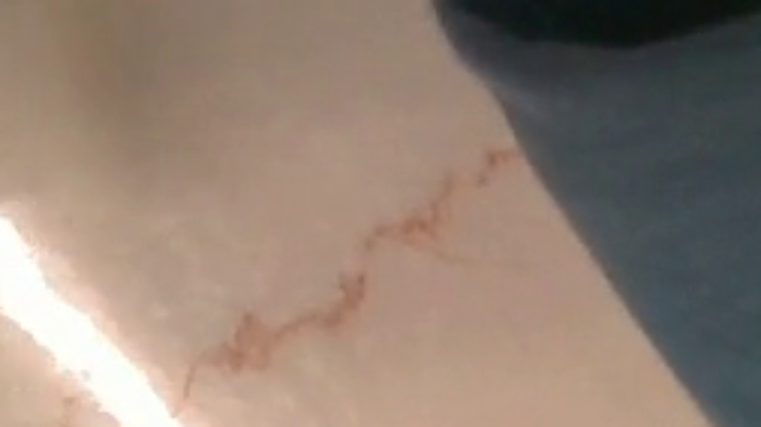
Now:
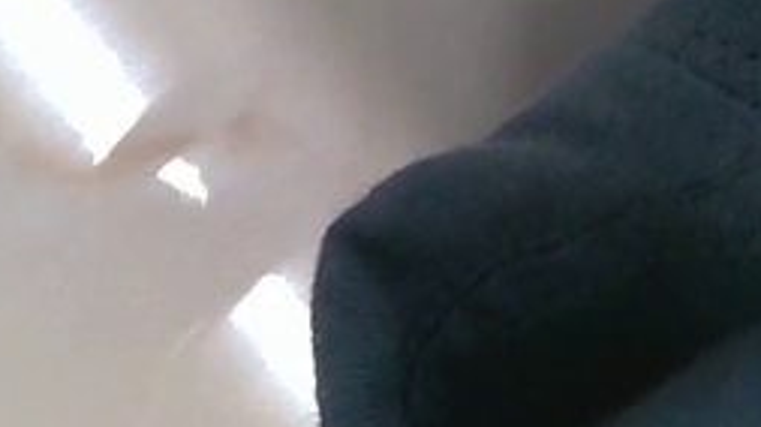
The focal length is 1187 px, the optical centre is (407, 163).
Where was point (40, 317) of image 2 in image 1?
out of view
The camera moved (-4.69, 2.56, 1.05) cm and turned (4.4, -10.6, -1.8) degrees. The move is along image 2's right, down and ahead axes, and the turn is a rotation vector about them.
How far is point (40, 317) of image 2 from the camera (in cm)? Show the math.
Match in image 1: out of view, so can't triangulate
Estimated depth ≈ 12.9 cm
